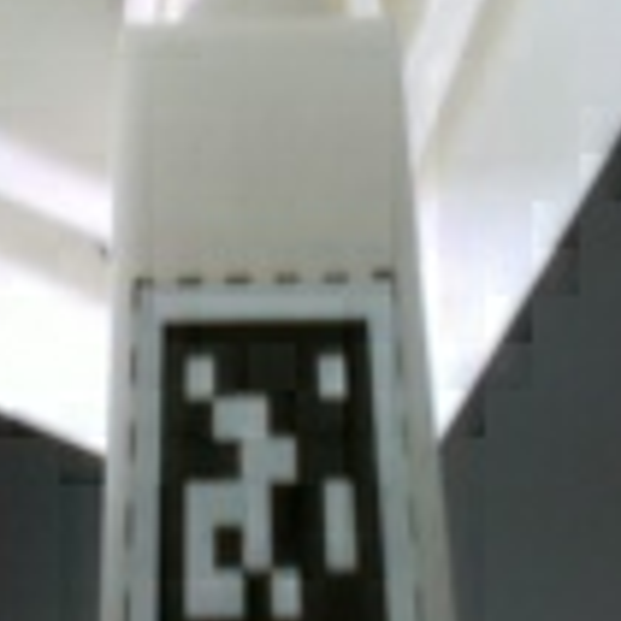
Question: Is it the case that point column 275, row 487 is closer to the camera than point column 487, row 446? Write 1 for yes and 0 for no.
Answer: 1

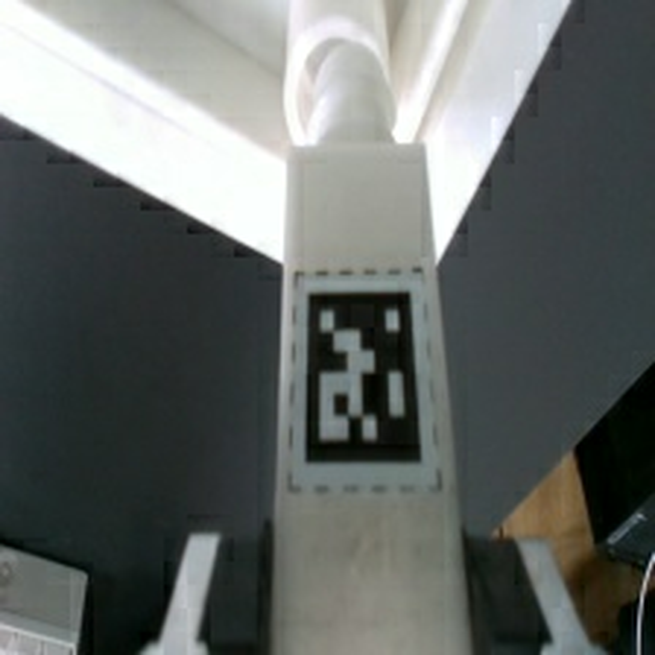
Question: Is it the case that point column 39, row 472 is closer to the camera than point column 33, row 27? Write 1 for yes and 0 for no.
Answer: 0

